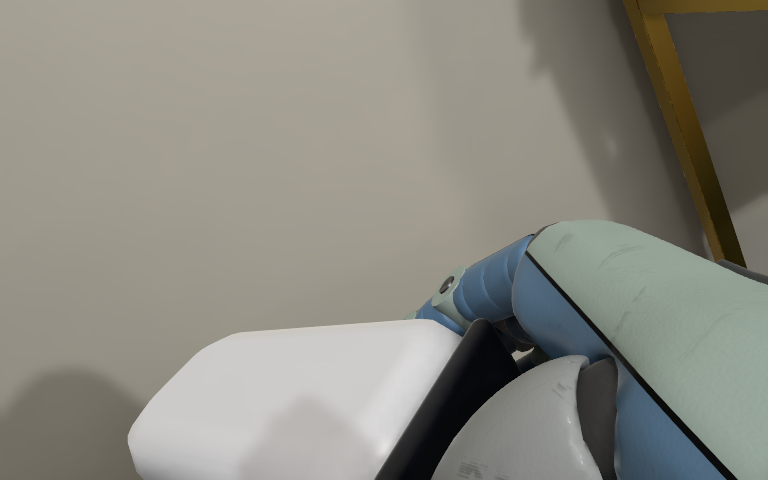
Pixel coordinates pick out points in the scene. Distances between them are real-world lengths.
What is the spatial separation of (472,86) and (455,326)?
386 millimetres

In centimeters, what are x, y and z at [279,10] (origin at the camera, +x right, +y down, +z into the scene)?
(-7.9, -17.3, 45.8)

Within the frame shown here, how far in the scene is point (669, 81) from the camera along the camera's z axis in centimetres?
48.2

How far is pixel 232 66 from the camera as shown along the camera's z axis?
0.465 metres

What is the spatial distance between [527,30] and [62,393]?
1.641 feet

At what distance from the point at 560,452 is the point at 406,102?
0.449 metres

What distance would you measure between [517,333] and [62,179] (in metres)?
0.429

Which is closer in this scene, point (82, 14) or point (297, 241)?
point (82, 14)

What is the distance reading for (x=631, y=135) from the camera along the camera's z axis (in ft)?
1.786

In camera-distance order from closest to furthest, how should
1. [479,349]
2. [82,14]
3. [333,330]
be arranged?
[479,349]
[333,330]
[82,14]

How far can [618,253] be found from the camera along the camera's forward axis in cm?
9.1

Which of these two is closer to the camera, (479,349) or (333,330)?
(479,349)

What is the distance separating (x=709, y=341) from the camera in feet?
0.208

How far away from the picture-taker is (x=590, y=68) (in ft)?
1.697

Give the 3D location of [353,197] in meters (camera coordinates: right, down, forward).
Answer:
(-0.026, -0.036, 0.516)

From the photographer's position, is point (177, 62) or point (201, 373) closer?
point (201, 373)

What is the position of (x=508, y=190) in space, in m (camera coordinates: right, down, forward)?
(0.111, -0.044, 0.540)

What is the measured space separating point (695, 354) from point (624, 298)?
1.7cm

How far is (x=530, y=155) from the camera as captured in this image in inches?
20.99

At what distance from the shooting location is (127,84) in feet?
1.494

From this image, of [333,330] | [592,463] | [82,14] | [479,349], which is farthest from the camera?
[82,14]

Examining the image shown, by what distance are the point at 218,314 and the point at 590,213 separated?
34.9 centimetres

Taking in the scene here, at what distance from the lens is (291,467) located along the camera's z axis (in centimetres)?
11.4
